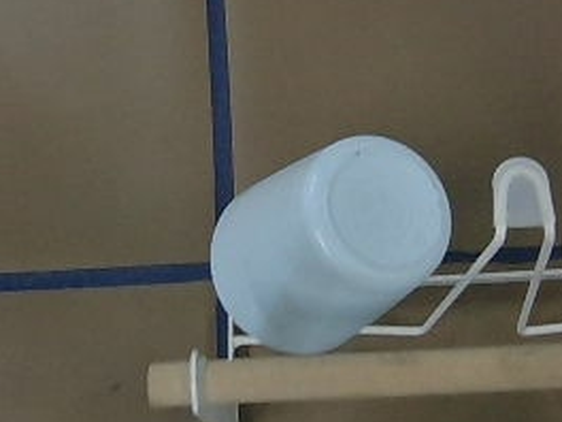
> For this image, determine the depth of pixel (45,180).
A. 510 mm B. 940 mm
A
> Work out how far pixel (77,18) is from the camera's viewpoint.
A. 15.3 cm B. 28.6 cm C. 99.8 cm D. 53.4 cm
D
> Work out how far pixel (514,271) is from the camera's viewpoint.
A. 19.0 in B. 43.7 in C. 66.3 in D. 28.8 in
A
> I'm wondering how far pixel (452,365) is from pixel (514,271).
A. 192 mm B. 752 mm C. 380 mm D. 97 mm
A
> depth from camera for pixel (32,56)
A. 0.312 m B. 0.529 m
B
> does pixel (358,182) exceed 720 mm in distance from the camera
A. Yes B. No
B
